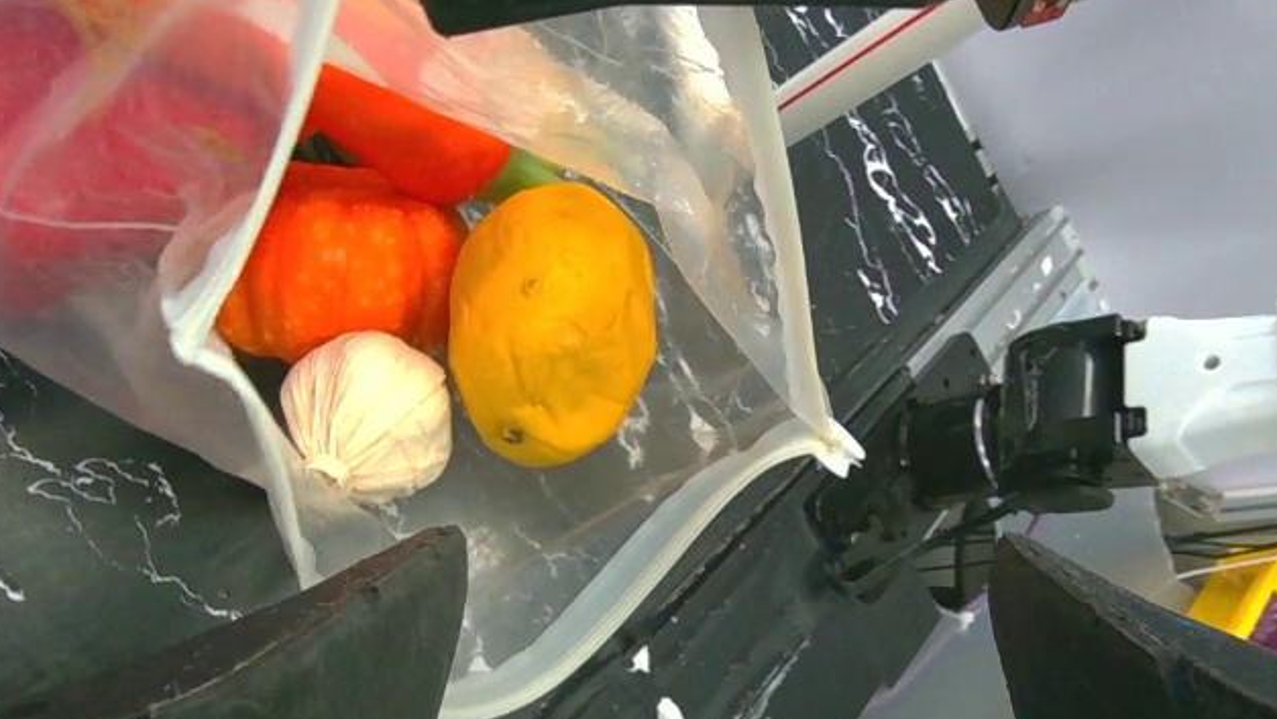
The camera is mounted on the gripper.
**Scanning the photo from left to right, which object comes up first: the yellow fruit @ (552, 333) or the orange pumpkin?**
the orange pumpkin

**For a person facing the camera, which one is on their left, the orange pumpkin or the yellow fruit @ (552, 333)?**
the yellow fruit

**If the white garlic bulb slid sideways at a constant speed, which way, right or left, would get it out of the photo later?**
right

